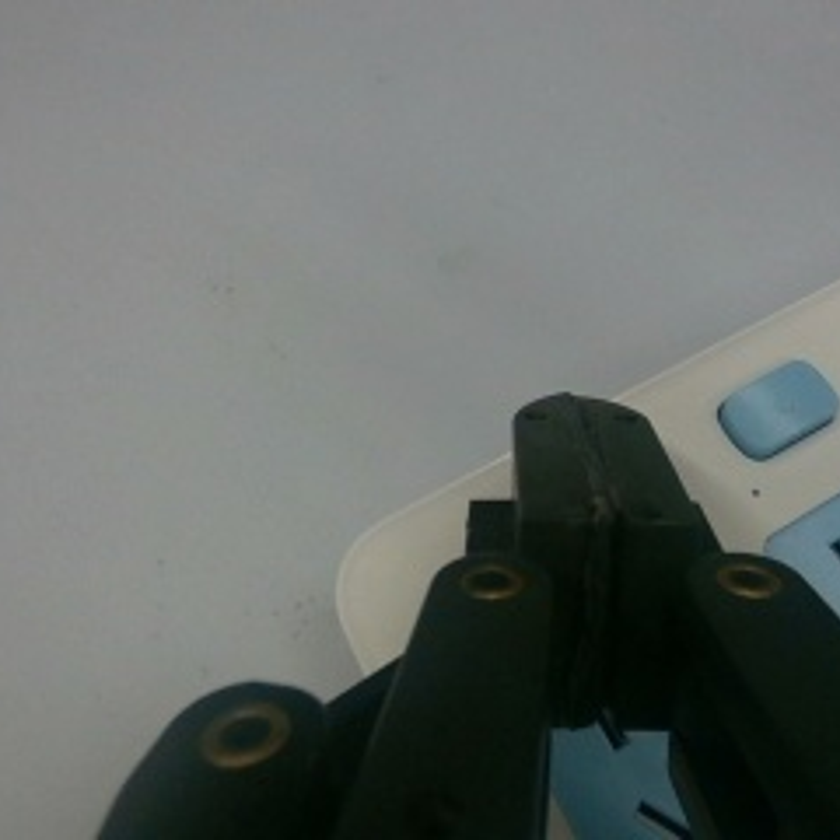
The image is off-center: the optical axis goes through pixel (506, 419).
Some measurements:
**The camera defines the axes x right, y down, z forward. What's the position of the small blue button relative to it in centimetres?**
(4.2, -0.1, 11.7)

